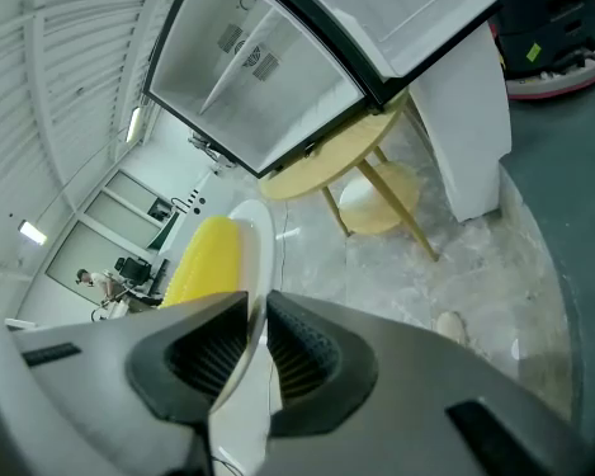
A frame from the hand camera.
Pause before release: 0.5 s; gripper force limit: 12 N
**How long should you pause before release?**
You should pause for 0.5 s before release.

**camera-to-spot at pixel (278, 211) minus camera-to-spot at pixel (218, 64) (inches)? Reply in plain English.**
The spot at pixel (278, 211) is more remote from the camera than the spot at pixel (218, 64) by 56.9 inches.

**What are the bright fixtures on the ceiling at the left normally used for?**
They are normally used to light up the room.

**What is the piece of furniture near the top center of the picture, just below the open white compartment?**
It is a small round wooden table or stool with a lower shelf.

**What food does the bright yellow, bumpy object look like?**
Corn

